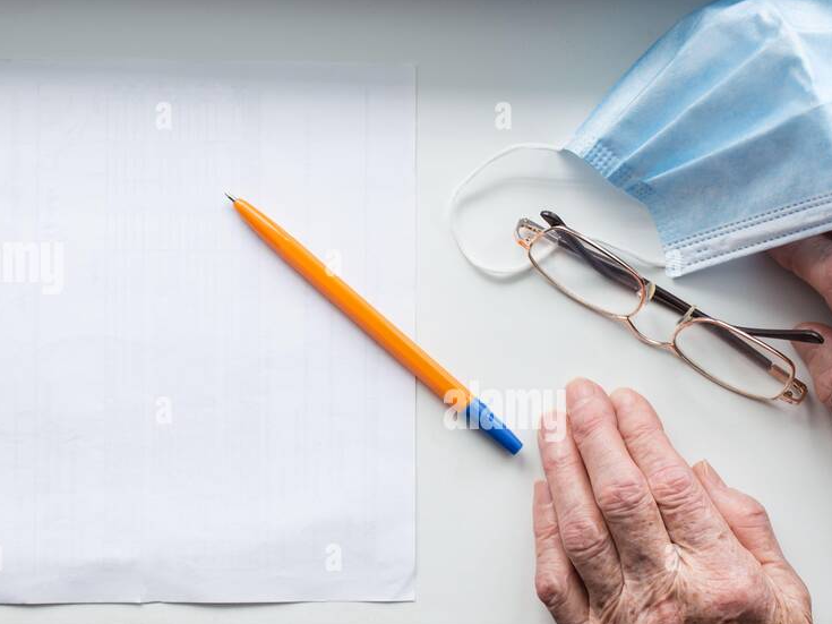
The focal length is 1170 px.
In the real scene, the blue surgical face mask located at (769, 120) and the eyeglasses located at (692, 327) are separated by 8.1 centimeters, point to point.
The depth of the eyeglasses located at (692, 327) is 45.1 centimeters.
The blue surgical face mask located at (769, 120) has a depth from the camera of 43.4 centimeters.
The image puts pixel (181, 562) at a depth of 43.0 centimeters.
